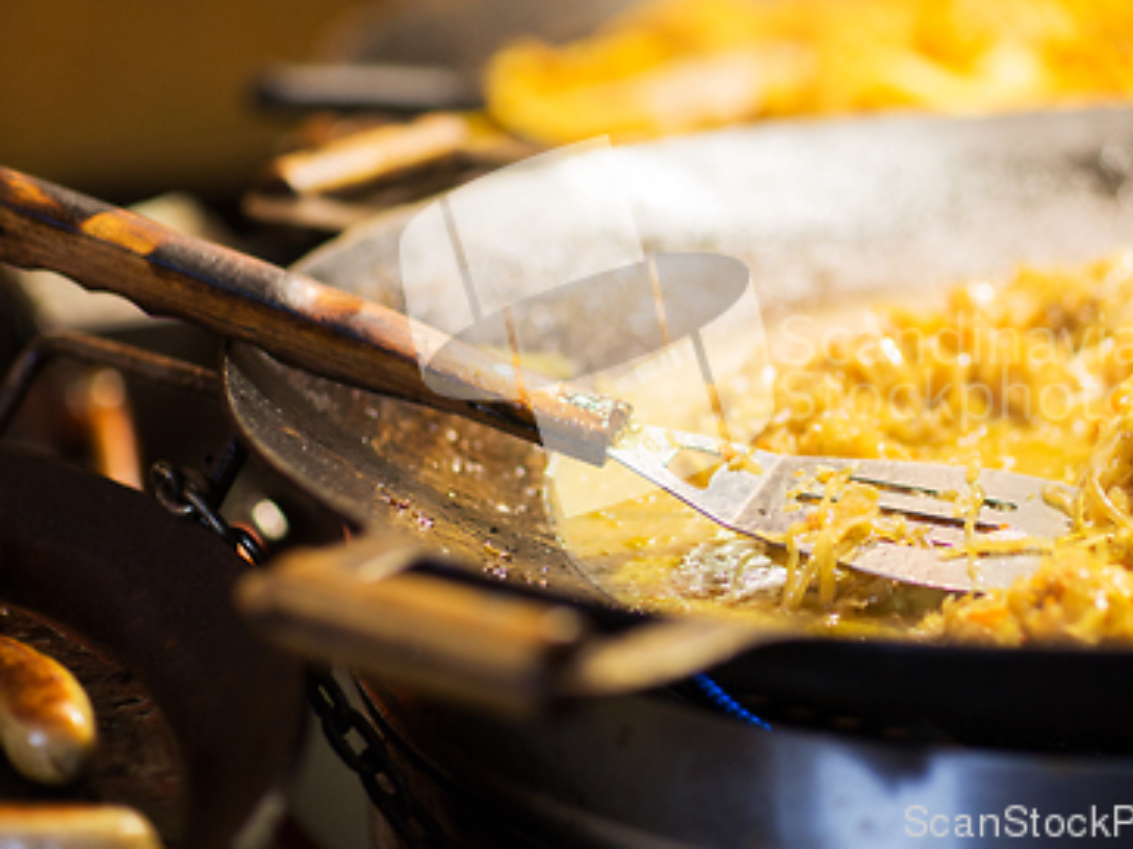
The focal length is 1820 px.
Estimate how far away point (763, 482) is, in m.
0.651
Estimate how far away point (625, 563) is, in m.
0.670
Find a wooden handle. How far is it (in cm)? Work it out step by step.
Position in the image: (413, 625)
Edges: (241, 582), (557, 663)
Span in pixels = √((557 − 241)² + (663 − 582)²) = 326 px
Actual span ≈ 8.2 cm
Depth = focal length × actual span ÷ span in pixels = 1820 × 8.2 ÷ 326 = 45.8 cm
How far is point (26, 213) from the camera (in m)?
0.633
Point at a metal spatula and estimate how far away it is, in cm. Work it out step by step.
Position in the image: (900, 494)
Edges: (607, 451), (1062, 532)
Span in pixels = √((1062 − 607)² + (532 − 451)²) = 462 px
Actual span ≈ 16.2 cm
Depth = focal length × actual span ÷ span in pixels = 1820 × 16.2 ÷ 462 = 63.8 cm
